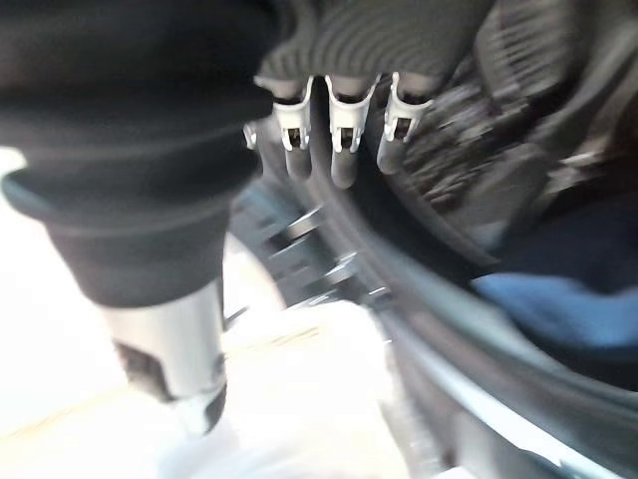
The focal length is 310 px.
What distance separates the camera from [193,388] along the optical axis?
3.34 inches

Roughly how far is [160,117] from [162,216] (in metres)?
0.017

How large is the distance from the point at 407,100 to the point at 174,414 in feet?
0.433

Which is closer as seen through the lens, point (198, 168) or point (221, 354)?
point (198, 168)

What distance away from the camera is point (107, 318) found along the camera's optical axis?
72 mm

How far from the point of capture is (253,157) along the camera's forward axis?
2.61 inches

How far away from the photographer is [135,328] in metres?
0.073

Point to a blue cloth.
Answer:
[558,304]

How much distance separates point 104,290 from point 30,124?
0.034 meters

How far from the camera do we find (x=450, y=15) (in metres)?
0.061

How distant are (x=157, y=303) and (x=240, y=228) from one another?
225mm

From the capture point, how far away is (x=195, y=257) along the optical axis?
0.068 metres

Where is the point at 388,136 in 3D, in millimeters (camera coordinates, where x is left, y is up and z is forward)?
(-40, 56, 149)

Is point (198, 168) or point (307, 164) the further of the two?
point (307, 164)

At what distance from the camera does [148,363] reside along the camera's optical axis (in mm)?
78

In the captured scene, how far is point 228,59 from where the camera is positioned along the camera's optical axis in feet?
0.166

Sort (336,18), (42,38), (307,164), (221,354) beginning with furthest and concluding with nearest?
(307,164), (221,354), (336,18), (42,38)

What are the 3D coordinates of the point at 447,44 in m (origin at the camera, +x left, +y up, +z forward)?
(-0.031, 0.045, 0.067)
